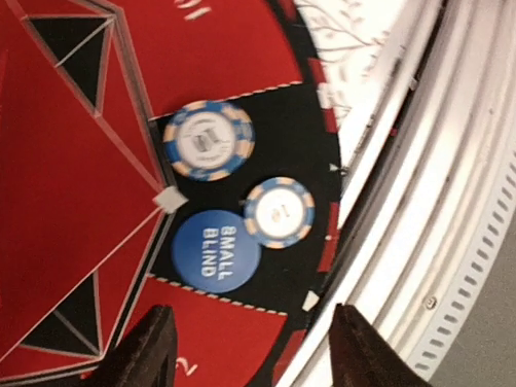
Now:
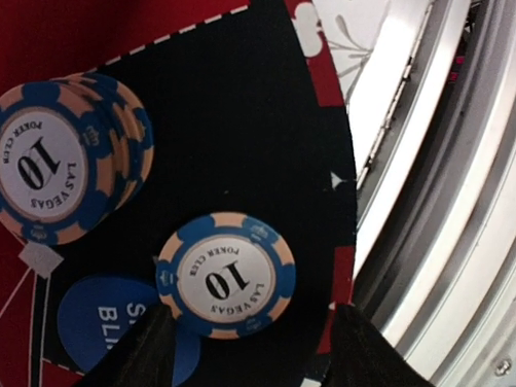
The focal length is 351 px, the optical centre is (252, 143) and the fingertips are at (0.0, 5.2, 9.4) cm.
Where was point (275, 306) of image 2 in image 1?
[302, 230]
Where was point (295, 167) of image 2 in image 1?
[314, 159]
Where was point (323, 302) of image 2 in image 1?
[323, 234]
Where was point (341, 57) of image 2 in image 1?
[338, 110]
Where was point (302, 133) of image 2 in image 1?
[318, 143]
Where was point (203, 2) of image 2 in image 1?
[279, 76]
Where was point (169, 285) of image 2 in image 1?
[251, 213]
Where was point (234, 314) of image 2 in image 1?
[282, 233]
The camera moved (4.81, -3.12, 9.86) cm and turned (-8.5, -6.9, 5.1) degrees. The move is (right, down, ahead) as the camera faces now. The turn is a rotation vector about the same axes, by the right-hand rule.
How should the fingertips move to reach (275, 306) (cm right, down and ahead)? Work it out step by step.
Same point in image 1: (302, 230)
Lens distortion: large, but it has little effect on this depth
With the camera's turn undone = (302, 230) rotated by (8.5, 6.9, -5.1) degrees = (350, 171)
Disparity in y = 171 - 306 = -135 px
Pixels from centre = 171 - 143 = 28 px
Depth = (focal length * move down - pixels from centre * move ahead) / disparity = (351 * (-3.12) - 28 * 9.86) / (-135) = (-1095.12 - 276.08) / (-135) = -1371.2 / (-135) = 10.2 cm
Right of the camera ~ 0.7 cm
Down from the camera ~ 5.1 cm
Offset = (right, down, depth) - fingertips = (0.7, 5.1, 10.2) - (0.0, 5.2, 9.4) = (0.7, -0.1, 0.8) cm
Would the fingertips close on that exact spot? maybe
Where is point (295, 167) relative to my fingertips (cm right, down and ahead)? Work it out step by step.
Same point in image 1: (314, 159)
Lens distortion: small
With the camera's turn undone = (314, 159) rotated by (8.5, 6.9, -5.1) degrees = (358, 99)
Disparity in y = 99 - 167 = -68 px
Pixels from centre = 99 - 143 = -44 px
Depth = (focal length * move down - pixels from centre * move ahead) / disparity = (351 * (-3.12) - (-44) * 9.86) / (-68) = (-1095.12 - (-433.84)) / (-68) = -661.28 / (-68) = 9.7 cm
Right of the camera = (x - centre x) * depth / focal length = (295 - 252) * 9.7 / 351 = 1.2 cm
Down from the camera = (y - centre y) * depth / focal length = (167 - 143) * 9.7 / 351 = 0.7 cm
Offset = (right, down, depth) - fingertips = (1.2, 0.7, 9.7) - (0.0, 5.2, 9.4) = (1.2, -4.5, 0.3) cm
Would the fingertips close on that exact spot? no
